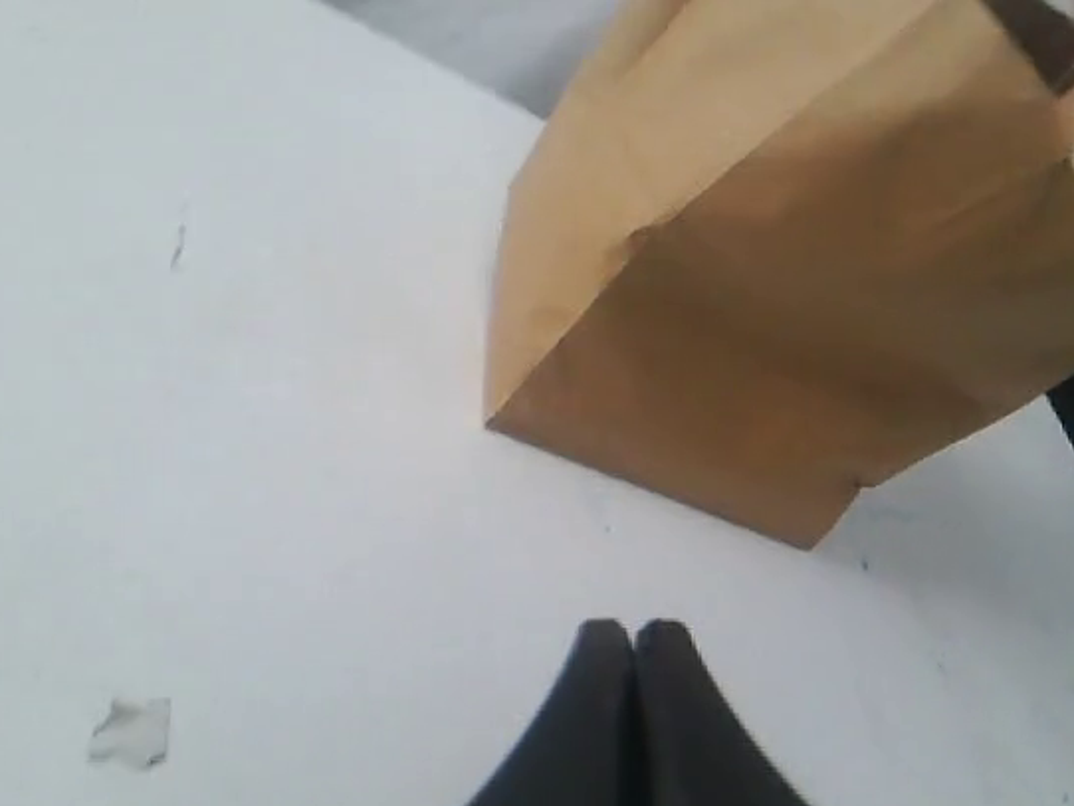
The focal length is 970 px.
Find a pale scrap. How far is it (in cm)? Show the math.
Position in the image: (131, 731)
Edge pixels: (129, 700), (129, 767)
Size in the image = 767 − 700 = 67 px
True size ≈ 1.9 cm
Depth = focal length × true size ÷ size in the image = 970 × 1.9 ÷ 67 = 27.5 cm
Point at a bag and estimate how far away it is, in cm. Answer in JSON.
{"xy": [821, 260], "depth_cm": 38.6}
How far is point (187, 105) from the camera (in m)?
0.467
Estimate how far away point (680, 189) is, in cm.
36.3
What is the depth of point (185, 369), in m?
0.372
